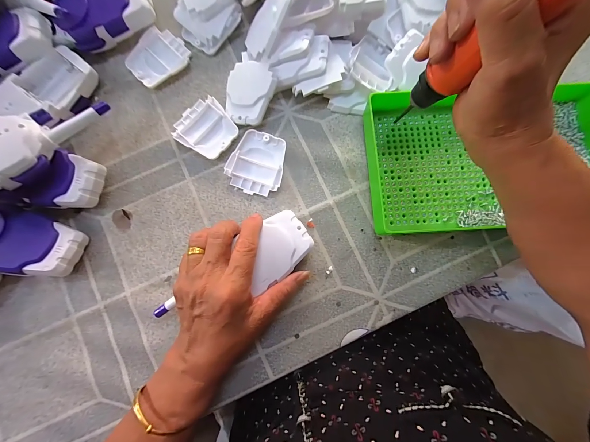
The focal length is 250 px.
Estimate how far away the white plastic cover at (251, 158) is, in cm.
28.1
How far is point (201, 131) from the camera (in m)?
0.28
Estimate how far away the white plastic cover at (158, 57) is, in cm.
29.0
